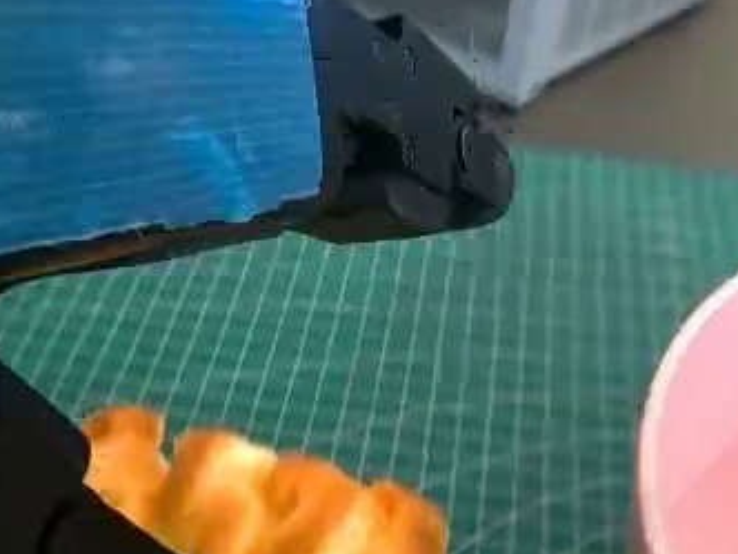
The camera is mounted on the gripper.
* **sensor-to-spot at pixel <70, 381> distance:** 29.6 centimetres.
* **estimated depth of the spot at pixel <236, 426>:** 28.7 centimetres.
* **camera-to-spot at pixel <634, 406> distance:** 30.4 centimetres.
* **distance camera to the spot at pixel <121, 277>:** 33.6 centimetres.
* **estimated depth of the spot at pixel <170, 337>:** 31.5 centimetres.
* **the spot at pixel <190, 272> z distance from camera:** 34.0 centimetres.
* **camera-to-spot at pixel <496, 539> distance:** 26.2 centimetres.
